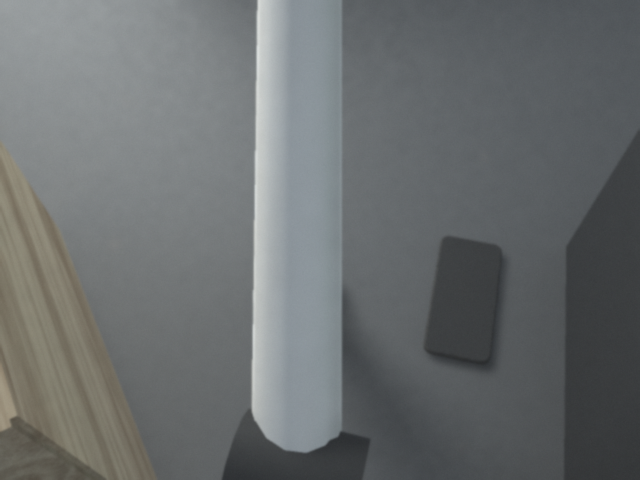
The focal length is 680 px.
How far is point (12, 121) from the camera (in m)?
0.885
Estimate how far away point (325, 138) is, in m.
0.308
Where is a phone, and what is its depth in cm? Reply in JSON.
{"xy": [463, 300], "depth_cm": 74.3}
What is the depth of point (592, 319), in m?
0.647
